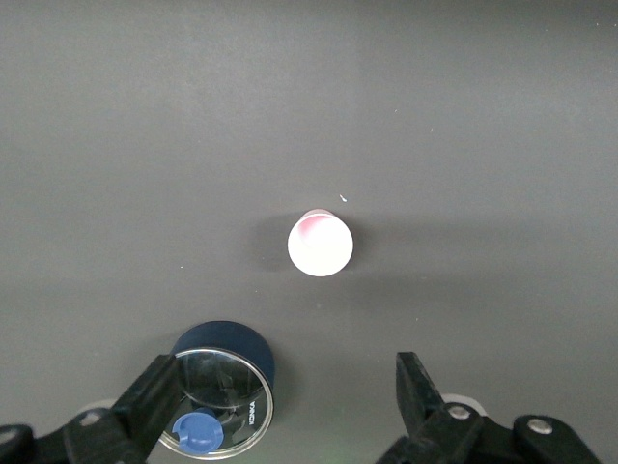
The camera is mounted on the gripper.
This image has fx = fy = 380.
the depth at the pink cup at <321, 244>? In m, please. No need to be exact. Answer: 0.48 m
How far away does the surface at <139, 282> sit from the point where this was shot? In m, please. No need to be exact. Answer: 0.53 m
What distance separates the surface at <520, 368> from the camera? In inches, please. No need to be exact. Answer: 23 in
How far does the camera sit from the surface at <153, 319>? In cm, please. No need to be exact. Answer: 55 cm
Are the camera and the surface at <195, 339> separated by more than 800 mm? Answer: no
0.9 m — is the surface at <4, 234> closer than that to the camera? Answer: yes
